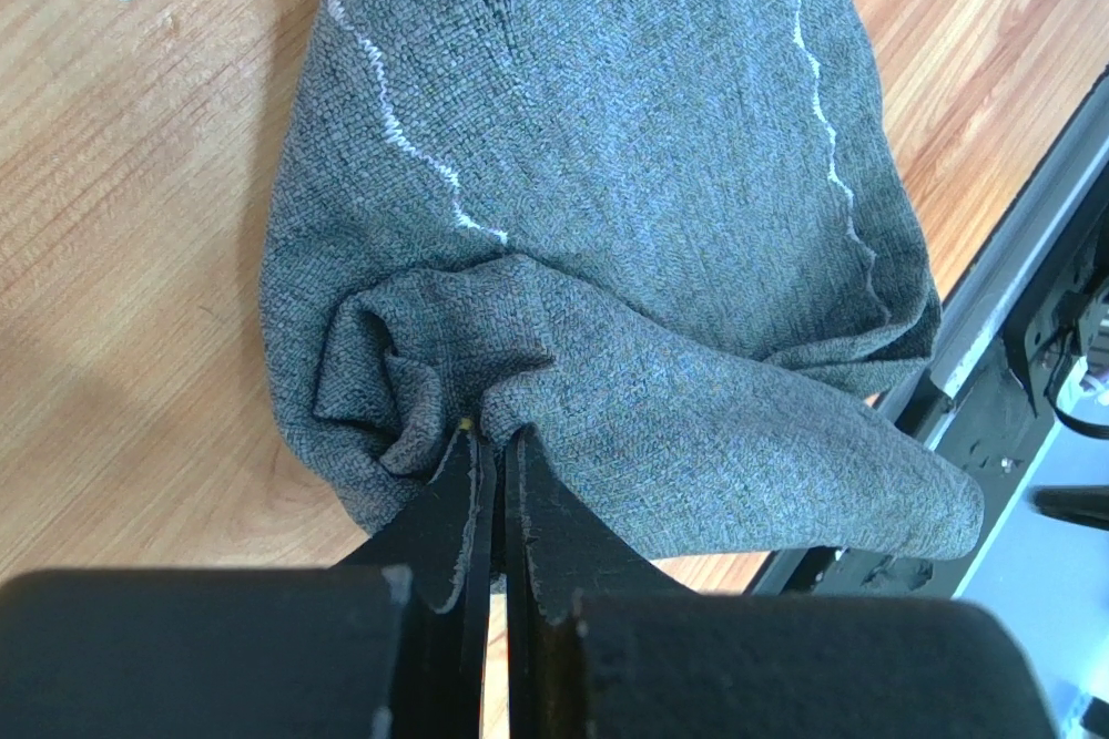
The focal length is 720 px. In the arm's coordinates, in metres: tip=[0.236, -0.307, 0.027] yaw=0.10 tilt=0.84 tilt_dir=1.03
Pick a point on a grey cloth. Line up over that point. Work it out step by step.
Grey cloth: at (596, 253)
Where the gripper would land: (453, 412)
Error right in the image ≈ 0.035 m
Error up in the image ≈ 0.036 m
Image right, in the arm's axes = (cos(yaw), sin(yaw)) = (cos(0.10), sin(0.10)) = (0.995, 0.100)
Image up, in the arm's axes = (-sin(yaw), cos(yaw)) = (-0.100, 0.995)
Move = error right × image right + error up × image up = 0.035 × (0.995, 0.100) + 0.036 × (-0.100, 0.995) = (0.031, 0.039) m
New position = tip + move = (0.236, -0.307) + (0.031, 0.039) = (0.267, -0.268) m
Distance to move = √(0.031² + 0.039²) = 0.050 m
Lined up before the move (within 0.02 m)? 0.050 ≥ 0.02, so no
